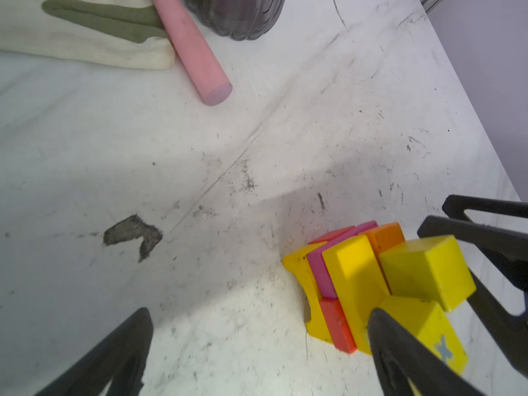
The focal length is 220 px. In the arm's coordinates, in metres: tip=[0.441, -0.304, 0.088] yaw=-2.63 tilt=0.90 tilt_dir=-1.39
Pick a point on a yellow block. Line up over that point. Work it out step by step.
Yellow block: at (423, 264)
Spot straight below the gripper: (222, 311)
Gap right in the image ≈ 0.082 m
Gap up in the image ≈ 0.023 m
Image right, in the arm's axes = (cos(yaw), sin(yaw)) = (cos(-2.63), sin(-2.63)) = (-0.872, -0.490)
Image up, in the arm's axes = (-sin(yaw), cos(yaw)) = (0.490, -0.872)
Move = gap right · image right + gap up · image up = 0.082 · (-0.872, -0.490) + 0.023 · (0.490, -0.872) = (-0.060, -0.060) m
New position = tip + move = (0.441, -0.304) + (-0.060, -0.060) = (0.381, -0.364) m
Length of the move = √((-0.060)² + (-0.060)²) = 0.085 m
Lined up before the move (within 0.02 m)? 0.085 ≥ 0.02, so no
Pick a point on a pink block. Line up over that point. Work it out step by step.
Pink block: at (315, 260)
Spot straight below the gripper: (222, 311)
Gap right in the image ≈ 0.050 m
Gap up in the image ≈ 0.028 m
Image right, in the arm's axes = (cos(yaw), sin(yaw)) = (cos(-2.63), sin(-2.63)) = (-0.872, -0.490)
Image up, in the arm's axes = (-sin(yaw), cos(yaw)) = (0.490, -0.872)
Move = gap right · image right + gap up · image up = 0.050 · (-0.872, -0.490) + 0.028 · (0.490, -0.872) = (-0.030, -0.049) m
New position = tip + move = (0.441, -0.304) + (-0.030, -0.049) = (0.411, -0.353) m
Length of the move = √((-0.030)² + (-0.049)²) = 0.057 m
Lined up before the move (within 0.02 m)? 0.057 ≥ 0.02, so no
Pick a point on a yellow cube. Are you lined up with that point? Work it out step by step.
Yellow cube: at (419, 315)
Spot straight below the gripper: (222, 311)
Gap right in the image ≈ 0.075 m
Gap up in the image ≈ 0.000 m
Image right, in the arm's axes = (cos(yaw), sin(yaw)) = (cos(-2.63), sin(-2.63)) = (-0.872, -0.490)
Image up, in the arm's axes = (-sin(yaw), cos(yaw)) = (0.490, -0.872)
Move = gap right · image right + gap up · image up = 0.075 · (-0.872, -0.490) + 0.000 · (0.490, -0.872) = (-0.065, -0.037) m
New position = tip + move = (0.441, -0.304) + (-0.065, -0.037) = (0.376, -0.341) m
Length of the move = √((-0.065)² + (-0.037)²) = 0.075 m
Lined up (within 0.02 m)? 0.075 ≥ 0.02, so no
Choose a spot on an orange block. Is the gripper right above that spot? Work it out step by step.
Orange block: at (342, 337)
Spot straight below the gripper: (222, 311)
Gap right in the image ≈ 0.063 m
Gap up in the image ≈ -0.014 m
Image right, in the arm's axes = (cos(yaw), sin(yaw)) = (cos(-2.63), sin(-2.63)) = (-0.872, -0.490)
Image up, in the arm's axes = (-sin(yaw), cos(yaw)) = (0.490, -0.872)
Move = gap right · image right + gap up · image up = 0.063 · (-0.872, -0.490) + (-0.014) · (0.490, -0.872) = (-0.062, -0.019) m
New position = tip + move = (0.441, -0.304) + (-0.062, -0.019) = (0.379, -0.323) m
Length of the move = √((-0.062)² + (-0.019)²) = 0.065 m
Lined up (within 0.02 m)? 0.065 ≥ 0.02, so no
